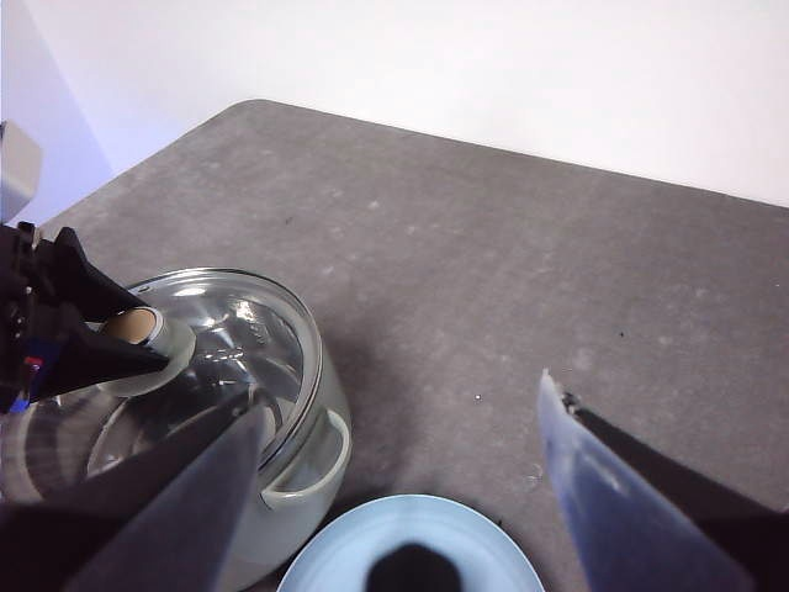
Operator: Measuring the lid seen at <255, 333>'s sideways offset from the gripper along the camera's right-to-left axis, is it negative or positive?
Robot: positive
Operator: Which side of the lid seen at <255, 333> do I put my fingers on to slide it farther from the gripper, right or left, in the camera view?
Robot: right
